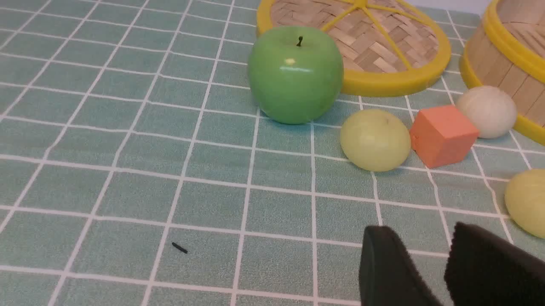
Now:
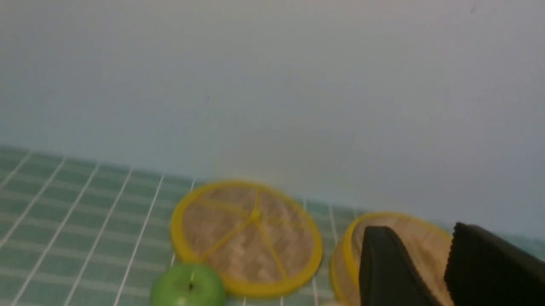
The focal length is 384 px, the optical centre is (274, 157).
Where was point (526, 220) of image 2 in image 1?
out of view
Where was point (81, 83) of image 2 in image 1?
out of view
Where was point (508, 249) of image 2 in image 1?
on the gripper
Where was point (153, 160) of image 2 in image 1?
out of view
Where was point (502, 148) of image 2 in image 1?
out of view
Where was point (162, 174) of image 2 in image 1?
out of view
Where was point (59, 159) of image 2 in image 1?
out of view
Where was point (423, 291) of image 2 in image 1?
on the gripper
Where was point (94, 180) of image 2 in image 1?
out of view
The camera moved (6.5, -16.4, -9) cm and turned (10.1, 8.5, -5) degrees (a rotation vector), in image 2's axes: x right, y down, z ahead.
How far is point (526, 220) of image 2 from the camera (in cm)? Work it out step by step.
Same point in image 1: out of view, so can't triangulate
Estimated depth ≈ 70.7 cm
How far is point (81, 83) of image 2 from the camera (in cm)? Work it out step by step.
Same point in image 1: out of view, so can't triangulate
Estimated depth ≈ 54.6 cm
